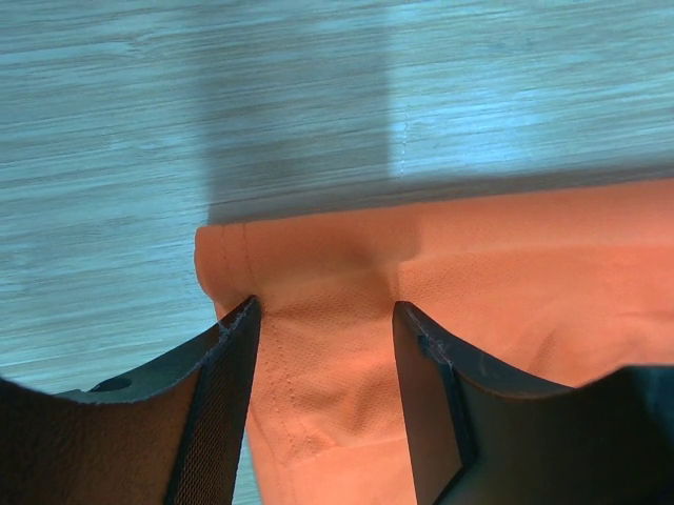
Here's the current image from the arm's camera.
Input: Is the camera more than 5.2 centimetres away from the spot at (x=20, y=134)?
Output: Yes
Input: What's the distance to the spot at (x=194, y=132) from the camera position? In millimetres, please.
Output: 124 millimetres
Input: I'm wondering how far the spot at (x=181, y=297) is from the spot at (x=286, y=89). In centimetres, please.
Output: 8.1 centimetres
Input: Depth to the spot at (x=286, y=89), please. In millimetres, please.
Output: 122 millimetres
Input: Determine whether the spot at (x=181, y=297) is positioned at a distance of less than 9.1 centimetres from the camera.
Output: No
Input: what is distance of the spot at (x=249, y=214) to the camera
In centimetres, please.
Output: 13.8 centimetres
